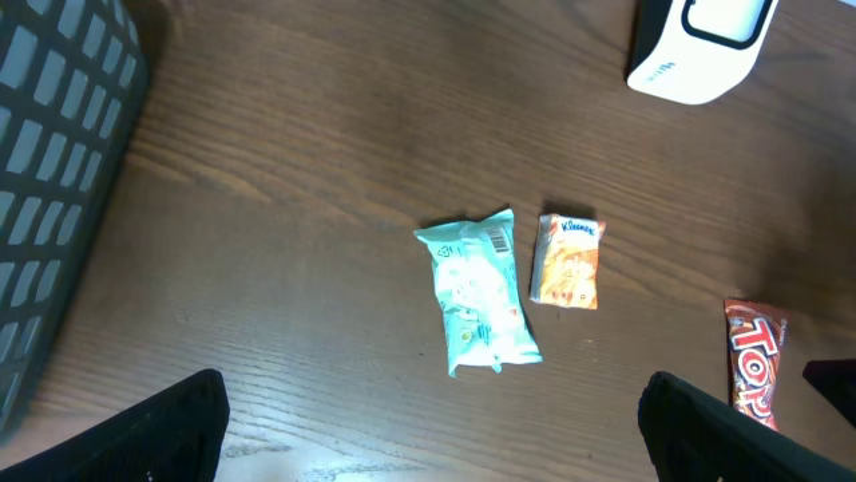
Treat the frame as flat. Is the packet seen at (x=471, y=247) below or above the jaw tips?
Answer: above
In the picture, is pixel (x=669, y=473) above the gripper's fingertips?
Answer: no
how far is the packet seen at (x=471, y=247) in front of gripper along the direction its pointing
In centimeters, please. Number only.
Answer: 22.8
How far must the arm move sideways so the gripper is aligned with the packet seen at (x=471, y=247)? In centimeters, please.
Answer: 3.1 to the right
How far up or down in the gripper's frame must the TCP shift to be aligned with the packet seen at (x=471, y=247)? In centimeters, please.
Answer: 7.8 down
